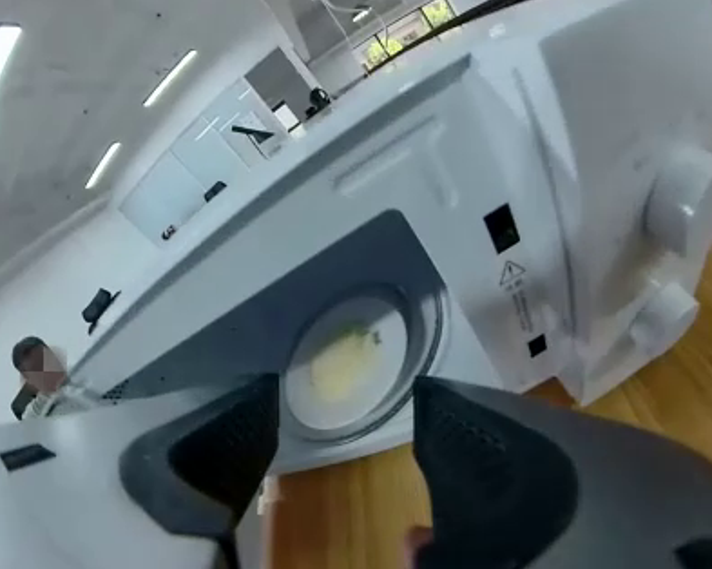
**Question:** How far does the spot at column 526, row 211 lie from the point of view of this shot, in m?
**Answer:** ~0.096 metres

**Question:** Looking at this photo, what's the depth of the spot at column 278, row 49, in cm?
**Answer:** ~370.6 centimetres

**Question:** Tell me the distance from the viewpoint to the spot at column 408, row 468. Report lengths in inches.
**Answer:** ~9.4 inches

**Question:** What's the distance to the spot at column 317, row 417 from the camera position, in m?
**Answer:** ~0.274 metres

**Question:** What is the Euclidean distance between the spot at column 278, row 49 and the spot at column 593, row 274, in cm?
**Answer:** ~569.2 centimetres

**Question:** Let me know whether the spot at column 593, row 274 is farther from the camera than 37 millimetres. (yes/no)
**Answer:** yes

